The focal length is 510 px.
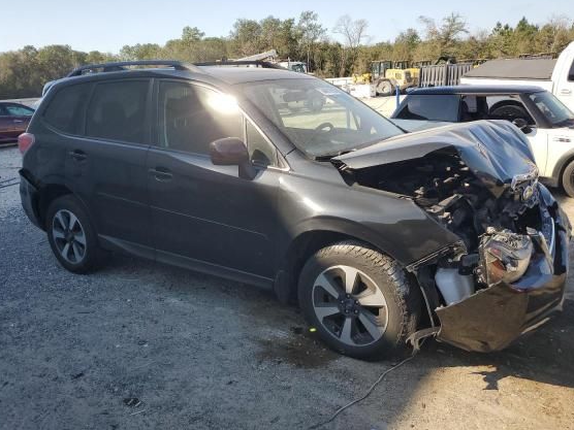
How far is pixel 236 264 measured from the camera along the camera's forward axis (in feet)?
12.5

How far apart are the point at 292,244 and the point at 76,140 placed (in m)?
2.43

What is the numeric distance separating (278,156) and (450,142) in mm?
1125

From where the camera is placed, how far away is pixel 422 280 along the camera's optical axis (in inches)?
122

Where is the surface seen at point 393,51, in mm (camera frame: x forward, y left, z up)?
(54007, -11114, 17099)

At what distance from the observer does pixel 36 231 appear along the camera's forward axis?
6560mm

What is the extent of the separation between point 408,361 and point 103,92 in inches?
134

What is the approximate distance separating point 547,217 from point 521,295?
124 centimetres

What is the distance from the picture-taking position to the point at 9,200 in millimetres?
8450

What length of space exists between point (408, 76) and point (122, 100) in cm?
3347

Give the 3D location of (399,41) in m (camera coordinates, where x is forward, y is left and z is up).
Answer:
(58.00, -12.51, 19.39)

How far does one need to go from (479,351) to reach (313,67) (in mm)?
61541

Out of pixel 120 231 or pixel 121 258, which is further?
pixel 121 258

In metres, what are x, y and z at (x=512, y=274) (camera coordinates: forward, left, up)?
(2.85, -1.23, -0.33)

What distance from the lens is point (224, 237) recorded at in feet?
12.5

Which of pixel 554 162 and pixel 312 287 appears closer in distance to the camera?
pixel 312 287

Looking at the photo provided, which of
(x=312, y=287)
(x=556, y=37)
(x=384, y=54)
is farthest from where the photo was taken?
(x=384, y=54)

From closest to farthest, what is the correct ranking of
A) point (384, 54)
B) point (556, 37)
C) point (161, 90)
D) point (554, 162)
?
point (161, 90)
point (554, 162)
point (556, 37)
point (384, 54)

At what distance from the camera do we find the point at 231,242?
149 inches

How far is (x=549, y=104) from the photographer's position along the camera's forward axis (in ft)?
25.5

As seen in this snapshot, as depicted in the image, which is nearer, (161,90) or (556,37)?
(161,90)

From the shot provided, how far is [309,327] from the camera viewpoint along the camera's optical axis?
369cm

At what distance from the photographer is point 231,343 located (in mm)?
3670
